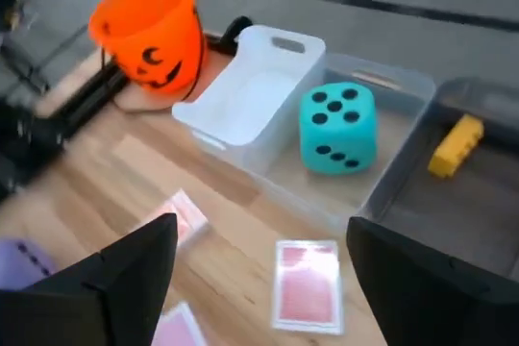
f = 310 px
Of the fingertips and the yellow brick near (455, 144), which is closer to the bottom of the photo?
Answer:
The fingertips are closer to the bottom edge than the yellow brick near (455, 144).
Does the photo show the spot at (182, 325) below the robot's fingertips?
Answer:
Yes.
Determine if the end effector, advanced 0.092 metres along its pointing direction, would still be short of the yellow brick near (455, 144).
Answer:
yes
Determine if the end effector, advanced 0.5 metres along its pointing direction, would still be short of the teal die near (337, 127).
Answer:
no
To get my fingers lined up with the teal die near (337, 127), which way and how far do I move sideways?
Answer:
From here, 9.8 centimetres to the right.
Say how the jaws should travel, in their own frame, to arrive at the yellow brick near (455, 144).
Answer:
The gripper should go 22.9 centimetres to the right, 3.2 centimetres down and 22.9 centimetres forward.
